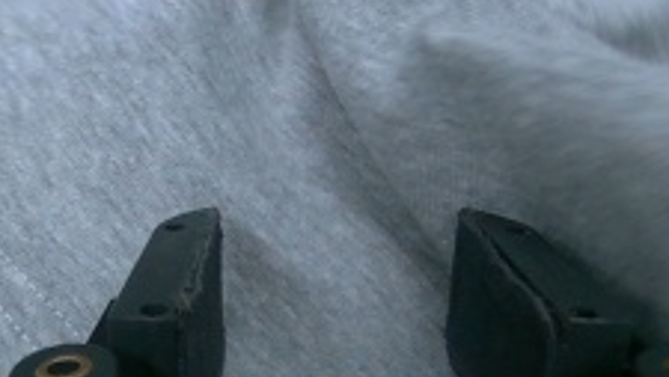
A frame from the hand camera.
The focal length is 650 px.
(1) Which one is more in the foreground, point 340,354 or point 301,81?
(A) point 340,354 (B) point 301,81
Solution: A
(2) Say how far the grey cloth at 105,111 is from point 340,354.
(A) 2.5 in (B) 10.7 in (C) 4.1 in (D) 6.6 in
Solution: A
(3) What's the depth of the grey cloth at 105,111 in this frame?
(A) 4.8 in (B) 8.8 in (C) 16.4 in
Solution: A
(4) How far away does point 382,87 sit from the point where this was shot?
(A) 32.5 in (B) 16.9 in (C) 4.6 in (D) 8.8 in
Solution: C
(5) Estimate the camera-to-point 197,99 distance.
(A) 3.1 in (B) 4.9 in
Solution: B
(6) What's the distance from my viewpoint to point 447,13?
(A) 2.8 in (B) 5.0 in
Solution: B
